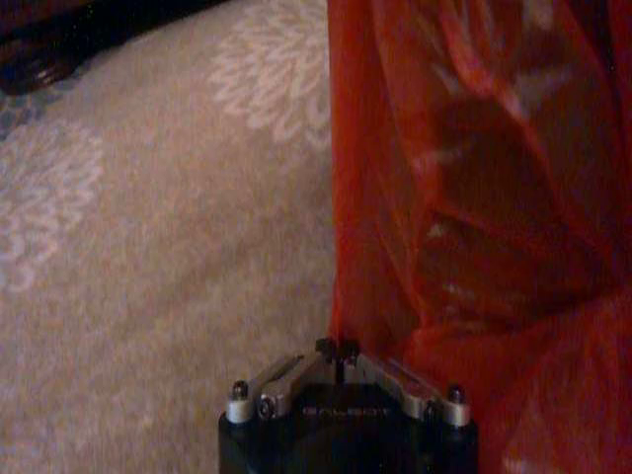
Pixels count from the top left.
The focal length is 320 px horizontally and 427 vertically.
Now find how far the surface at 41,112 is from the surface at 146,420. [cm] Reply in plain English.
Straight line: 50.4 cm.
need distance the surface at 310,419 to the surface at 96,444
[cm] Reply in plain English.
22.1 cm
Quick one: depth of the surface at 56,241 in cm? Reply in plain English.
Approximately 37.1 cm.
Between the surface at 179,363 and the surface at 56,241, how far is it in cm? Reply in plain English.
Roughly 22.4 cm.
